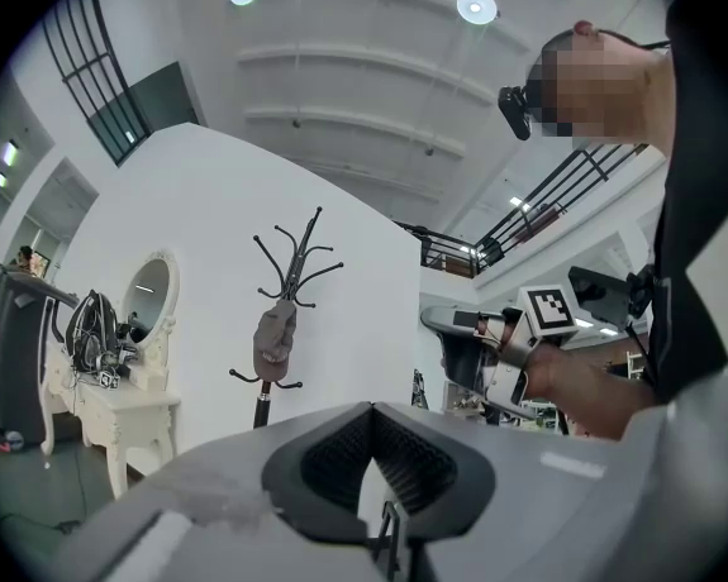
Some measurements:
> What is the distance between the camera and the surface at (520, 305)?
I'd estimate 19.5 cm.
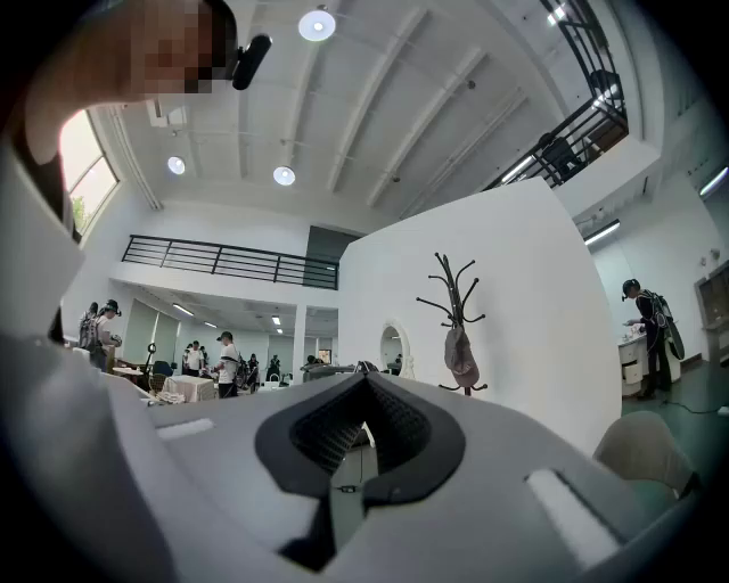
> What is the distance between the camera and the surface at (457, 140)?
I'd estimate 342.9 cm.
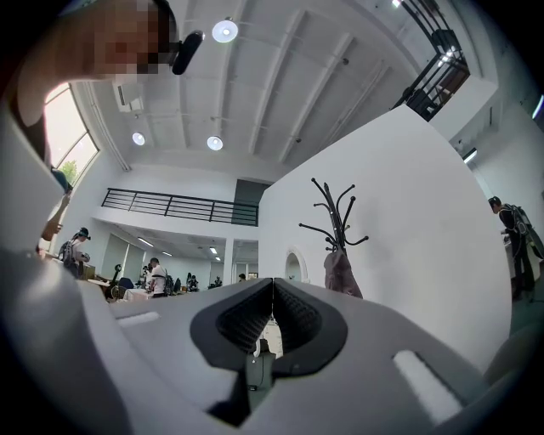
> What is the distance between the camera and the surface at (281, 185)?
I'd estimate 258.7 cm.
